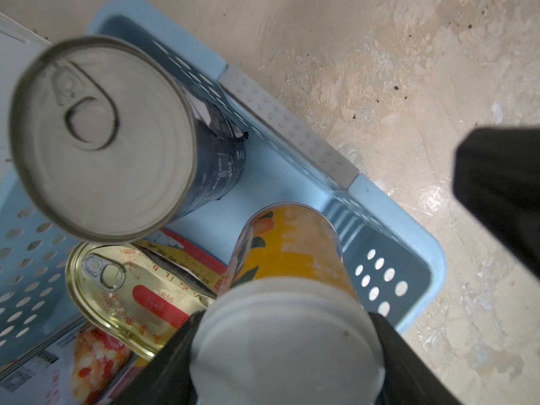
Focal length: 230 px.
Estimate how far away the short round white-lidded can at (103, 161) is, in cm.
7.9
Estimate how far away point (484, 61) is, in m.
0.173
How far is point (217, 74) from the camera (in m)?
0.098
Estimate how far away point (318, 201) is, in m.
0.187
